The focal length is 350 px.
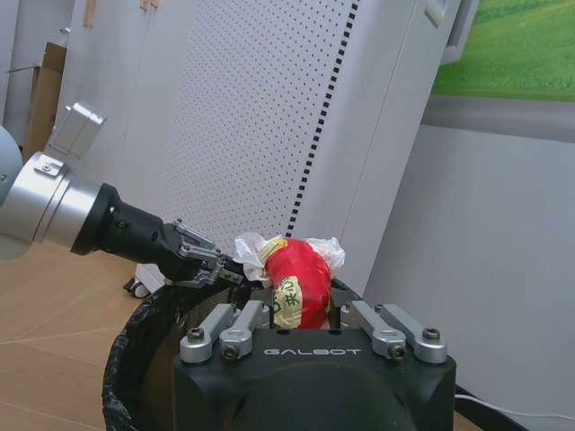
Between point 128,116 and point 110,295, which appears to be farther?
point 128,116

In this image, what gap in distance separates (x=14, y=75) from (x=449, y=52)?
2.257m

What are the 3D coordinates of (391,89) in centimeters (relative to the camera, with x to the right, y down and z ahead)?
(19.2, -23.2, 62.5)

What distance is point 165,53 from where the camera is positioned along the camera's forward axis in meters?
1.064

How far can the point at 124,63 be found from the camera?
129.4cm

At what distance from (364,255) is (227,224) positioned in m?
0.296

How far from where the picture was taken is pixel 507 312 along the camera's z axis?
82.3cm

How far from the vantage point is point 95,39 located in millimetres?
1539

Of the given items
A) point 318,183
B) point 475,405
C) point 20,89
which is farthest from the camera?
point 20,89

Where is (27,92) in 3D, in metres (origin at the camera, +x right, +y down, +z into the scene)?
(-1.462, -0.726, 1.986)

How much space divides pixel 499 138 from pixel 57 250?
1.348 metres

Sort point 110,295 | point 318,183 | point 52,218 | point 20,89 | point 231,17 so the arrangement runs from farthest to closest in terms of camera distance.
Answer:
point 20,89, point 110,295, point 231,17, point 318,183, point 52,218

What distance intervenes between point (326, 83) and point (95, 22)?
150.2 centimetres

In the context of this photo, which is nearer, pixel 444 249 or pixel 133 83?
pixel 444 249

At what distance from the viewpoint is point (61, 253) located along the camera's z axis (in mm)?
1138

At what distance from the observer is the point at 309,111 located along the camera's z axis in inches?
22.92

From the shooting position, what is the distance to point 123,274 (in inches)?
43.72

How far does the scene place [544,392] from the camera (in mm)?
761

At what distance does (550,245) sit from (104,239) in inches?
34.76

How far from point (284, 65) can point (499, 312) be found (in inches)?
29.41

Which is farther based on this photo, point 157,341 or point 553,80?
point 553,80

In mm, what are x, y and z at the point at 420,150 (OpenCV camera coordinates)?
(392, -196, 1001)

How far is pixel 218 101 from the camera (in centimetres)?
76.5
